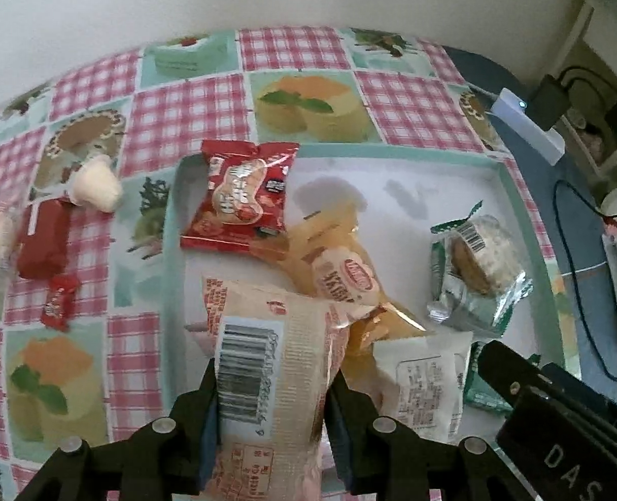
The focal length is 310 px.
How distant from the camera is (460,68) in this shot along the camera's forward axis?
0.37 metres

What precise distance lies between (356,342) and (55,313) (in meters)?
0.21

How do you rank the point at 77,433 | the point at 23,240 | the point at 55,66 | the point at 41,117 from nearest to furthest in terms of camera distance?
the point at 77,433, the point at 23,240, the point at 41,117, the point at 55,66

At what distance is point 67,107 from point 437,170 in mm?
413

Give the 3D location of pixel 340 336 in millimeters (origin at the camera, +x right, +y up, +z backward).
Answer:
(11, -29, -102)

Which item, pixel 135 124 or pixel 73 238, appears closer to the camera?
pixel 73 238

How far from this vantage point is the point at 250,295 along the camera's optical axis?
0.10 m

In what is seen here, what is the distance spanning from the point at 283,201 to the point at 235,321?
0.458 feet

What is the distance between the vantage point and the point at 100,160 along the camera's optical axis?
20.1 centimetres

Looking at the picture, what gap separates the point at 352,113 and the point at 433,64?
0.18 meters

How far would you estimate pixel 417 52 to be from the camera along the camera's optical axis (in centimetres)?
35.0

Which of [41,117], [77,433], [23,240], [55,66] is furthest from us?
[55,66]

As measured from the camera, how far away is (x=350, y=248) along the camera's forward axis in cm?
17.5

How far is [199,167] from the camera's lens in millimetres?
214

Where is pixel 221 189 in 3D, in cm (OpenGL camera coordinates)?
(-5.3, 3.9, -18.7)

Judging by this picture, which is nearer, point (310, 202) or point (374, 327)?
point (374, 327)

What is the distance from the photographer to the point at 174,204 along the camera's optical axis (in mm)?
200

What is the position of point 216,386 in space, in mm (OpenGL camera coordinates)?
(-29, -43, -89)

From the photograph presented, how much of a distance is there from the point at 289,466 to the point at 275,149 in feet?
0.62

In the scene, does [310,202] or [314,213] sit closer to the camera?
[314,213]

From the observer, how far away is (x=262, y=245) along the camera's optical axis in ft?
0.67

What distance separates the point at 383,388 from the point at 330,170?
17.0 cm

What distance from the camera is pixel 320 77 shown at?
0.31 metres
